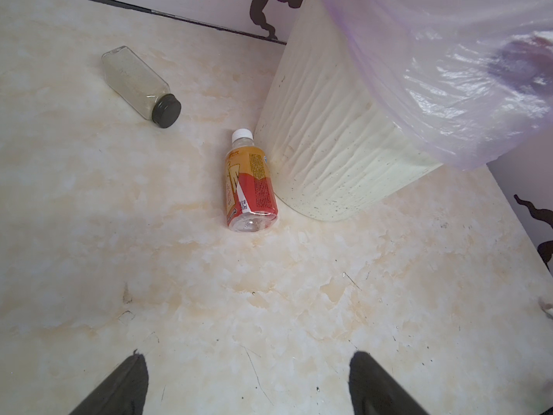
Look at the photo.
Give me the width of the bottle at (131, 78), please.
0.052 m.
Find the distance between the bottle at (131, 78) and the camera.
0.336 m.
